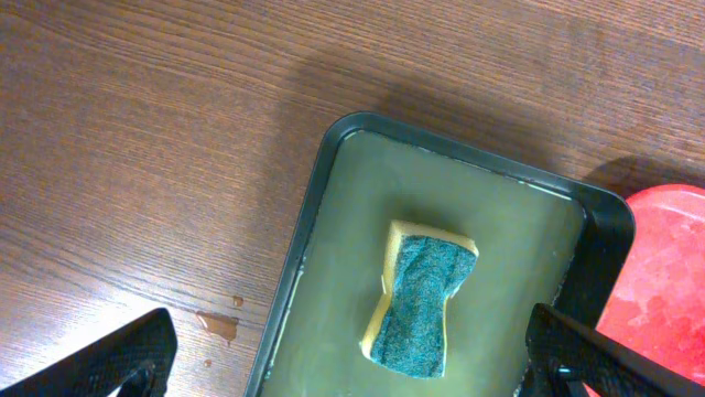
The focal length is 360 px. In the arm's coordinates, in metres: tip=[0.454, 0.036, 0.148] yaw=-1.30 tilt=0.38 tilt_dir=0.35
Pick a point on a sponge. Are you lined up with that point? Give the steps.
Sponge: at (432, 255)
Spot straight below the gripper: (359, 231)
Gap right in the image ≈ 0.044 m
Gap up in the image ≈ -0.009 m
Image right, in the arm's axes = (cos(yaw), sin(yaw)) = (cos(-1.30), sin(-1.30)) = (0.267, -0.964)
Image up, in the arm's axes = (-sin(yaw), cos(yaw)) = (0.964, 0.267)
Move = gap right · image right + gap up · image up = 0.044 · (0.267, -0.964) + (-0.009) · (0.964, 0.267) = (0.003, -0.045) m
Goal = tip + move = (0.454, 0.036) + (0.003, -0.045) = (0.457, -0.009) m
Length of the move = √(0.003² + (-0.045)²) = 0.045 m
Lined up (within 0.02 m)? 0.045 ≥ 0.02, so no
